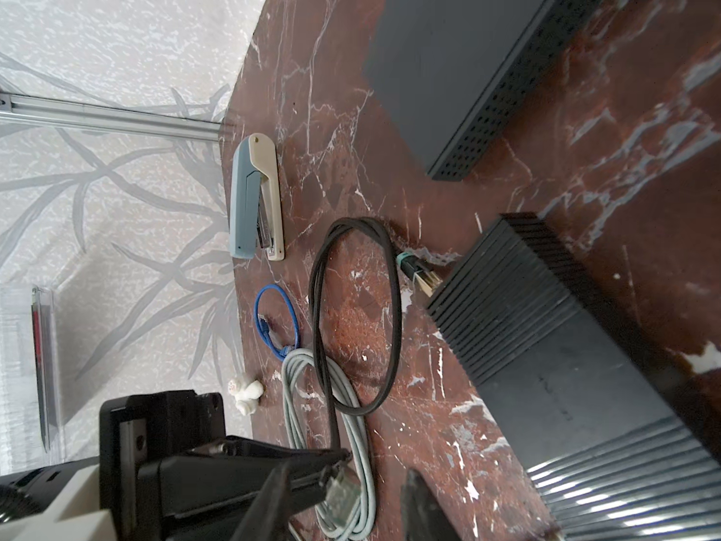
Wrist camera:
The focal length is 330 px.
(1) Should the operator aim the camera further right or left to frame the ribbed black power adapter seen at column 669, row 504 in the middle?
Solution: right
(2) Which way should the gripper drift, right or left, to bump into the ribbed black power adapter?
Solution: right
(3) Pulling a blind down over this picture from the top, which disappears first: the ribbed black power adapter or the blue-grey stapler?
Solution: the blue-grey stapler
